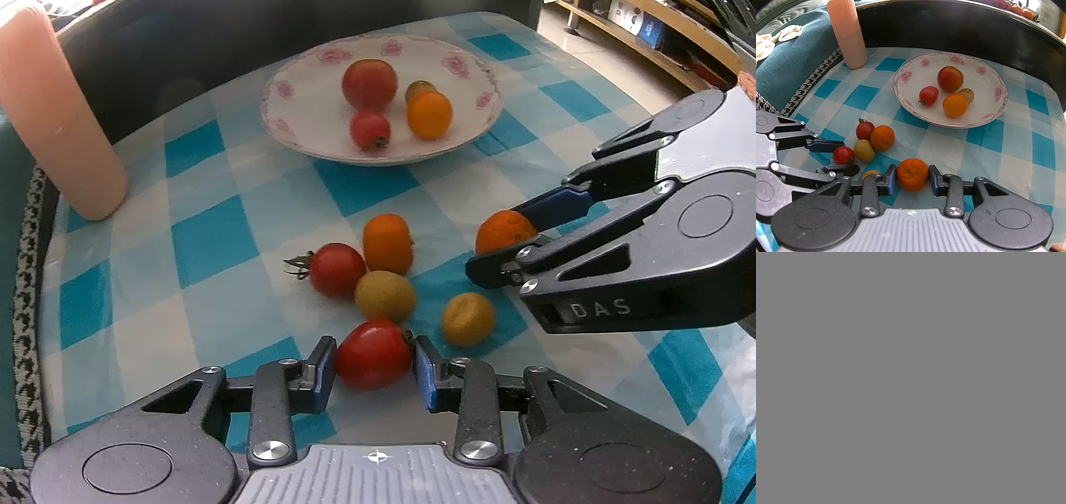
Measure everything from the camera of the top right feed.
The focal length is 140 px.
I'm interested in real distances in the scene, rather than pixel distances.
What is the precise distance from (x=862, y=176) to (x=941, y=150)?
0.105m

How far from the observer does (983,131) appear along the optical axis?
0.187m

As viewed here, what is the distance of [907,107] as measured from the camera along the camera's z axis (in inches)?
7.22

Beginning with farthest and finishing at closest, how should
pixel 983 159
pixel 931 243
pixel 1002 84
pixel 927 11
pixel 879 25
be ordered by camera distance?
pixel 879 25
pixel 927 11
pixel 1002 84
pixel 983 159
pixel 931 243

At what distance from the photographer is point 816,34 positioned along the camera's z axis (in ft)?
0.727

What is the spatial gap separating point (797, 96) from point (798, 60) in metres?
0.083

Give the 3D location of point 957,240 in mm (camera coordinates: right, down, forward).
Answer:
(16, 38, 39)

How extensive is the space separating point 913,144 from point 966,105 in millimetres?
87

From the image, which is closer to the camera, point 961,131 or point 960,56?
point 961,131

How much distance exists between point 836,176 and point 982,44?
0.346m

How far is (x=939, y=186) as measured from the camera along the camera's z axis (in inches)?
3.71

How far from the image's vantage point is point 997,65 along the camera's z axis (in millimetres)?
252

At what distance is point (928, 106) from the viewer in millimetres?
208

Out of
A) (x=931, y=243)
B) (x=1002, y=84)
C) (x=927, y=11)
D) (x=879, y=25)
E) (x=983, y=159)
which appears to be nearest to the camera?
(x=931, y=243)

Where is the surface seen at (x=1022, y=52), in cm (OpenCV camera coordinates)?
(23.3, -17.4, 19.8)

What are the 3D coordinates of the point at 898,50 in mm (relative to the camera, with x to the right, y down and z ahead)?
(-35, -220, 328)

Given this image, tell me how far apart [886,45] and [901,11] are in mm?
121

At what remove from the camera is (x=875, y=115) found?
222 millimetres

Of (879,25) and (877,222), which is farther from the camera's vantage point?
(879,25)

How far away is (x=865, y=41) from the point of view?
0.347 m

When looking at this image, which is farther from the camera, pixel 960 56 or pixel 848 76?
pixel 848 76

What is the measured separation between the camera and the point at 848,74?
11.57 inches

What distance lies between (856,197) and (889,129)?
0.091 meters
